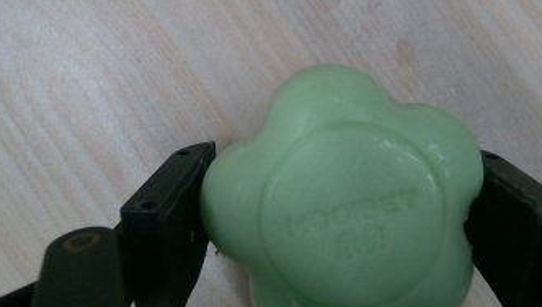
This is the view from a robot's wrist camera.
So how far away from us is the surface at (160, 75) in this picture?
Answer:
10.7 cm.
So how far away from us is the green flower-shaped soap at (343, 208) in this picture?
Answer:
6.1 cm.
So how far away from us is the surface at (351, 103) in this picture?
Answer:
6.3 cm.
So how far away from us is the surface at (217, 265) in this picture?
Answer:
11.0 cm.
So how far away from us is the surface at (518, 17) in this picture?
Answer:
10.3 cm.
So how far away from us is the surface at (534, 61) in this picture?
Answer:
10.4 cm.
